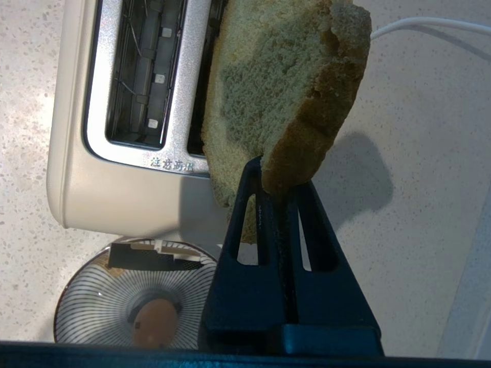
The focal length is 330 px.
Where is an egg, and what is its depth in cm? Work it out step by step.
Pixel: (156, 323)
Opposite edges: (134, 323), (177, 323)
Apparent size = 177 - 134 = 43 px
True size ≈ 4.3 cm
Distance from the camera = focal length · true size / apparent size = 330 · 4.3 / 43 = 33.0 cm
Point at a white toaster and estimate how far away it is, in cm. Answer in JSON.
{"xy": [117, 199], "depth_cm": 17.3}
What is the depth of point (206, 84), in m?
0.178
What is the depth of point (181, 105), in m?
0.175
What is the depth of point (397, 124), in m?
0.398
